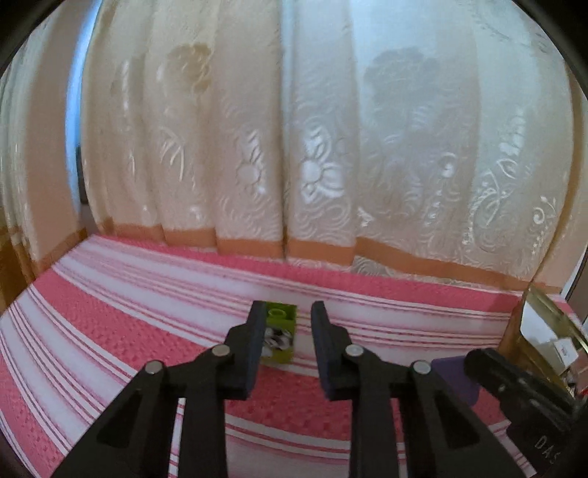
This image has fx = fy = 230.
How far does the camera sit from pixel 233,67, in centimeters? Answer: Depth: 16.9 centimeters.
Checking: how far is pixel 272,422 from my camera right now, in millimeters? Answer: Close to 126 millimeters.
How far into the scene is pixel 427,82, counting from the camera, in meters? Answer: Maybe 0.159 meters.
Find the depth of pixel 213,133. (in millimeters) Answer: Pixel 213,133 sits about 216 millimeters away.
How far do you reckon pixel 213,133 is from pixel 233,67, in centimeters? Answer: Close to 8.0 centimeters.
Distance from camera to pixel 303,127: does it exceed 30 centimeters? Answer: no
